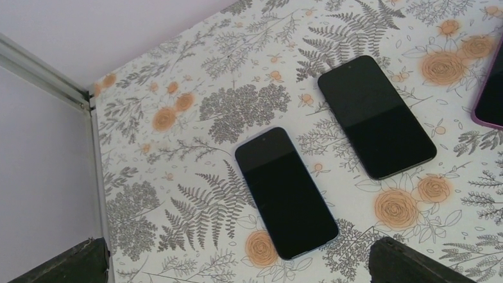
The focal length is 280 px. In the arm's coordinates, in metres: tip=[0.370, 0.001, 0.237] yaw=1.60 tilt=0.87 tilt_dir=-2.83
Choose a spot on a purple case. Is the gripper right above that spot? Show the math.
Purple case: pixel (476, 119)
Where the gripper would land: (306, 261)
Offset right in the picture ≈ 0.184 m
Offset up in the picture ≈ 0.134 m
Picture right, in the arm's axes = (cos(yaw), sin(yaw)) = (cos(1.60), sin(1.60)) = (-0.029, 1.000)
Picture up, in the arm's axes = (-sin(yaw), cos(yaw)) = (-1.000, -0.029)
Move = offset right * picture right + offset up * picture up = 0.184 * (-0.029, 1.000) + 0.134 * (-1.000, -0.029) = (-0.139, 0.180) m
Goal = tip + move = (0.370, 0.001) + (-0.139, 0.180) = (0.231, 0.181) m
Distance to move = sqrt((-0.139)^2 + 0.180^2) = 0.227 m
Lined up (within 0.02 m)? 0.227 >= 0.02, so no
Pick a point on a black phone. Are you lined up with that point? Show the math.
Black phone: pixel (391, 142)
Where the gripper would land: (306, 261)
Offset right in the picture ≈ 0.103 m
Offset up in the picture ≈ 0.119 m
Picture right, in the arm's axes = (cos(yaw), sin(yaw)) = (cos(1.60), sin(1.60)) = (-0.029, 1.000)
Picture up, in the arm's axes = (-sin(yaw), cos(yaw)) = (-1.000, -0.029)
Move = offset right * picture right + offset up * picture up = 0.103 * (-0.029, 1.000) + 0.119 * (-1.000, -0.029) = (-0.122, 0.100) m
Goal = tip + move = (0.370, 0.001) + (-0.122, 0.100) = (0.248, 0.101) m
Distance to move = sqrt((-0.122)^2 + 0.100^2) = 0.158 m
Lined up (within 0.02 m)? 0.158 >= 0.02, so no
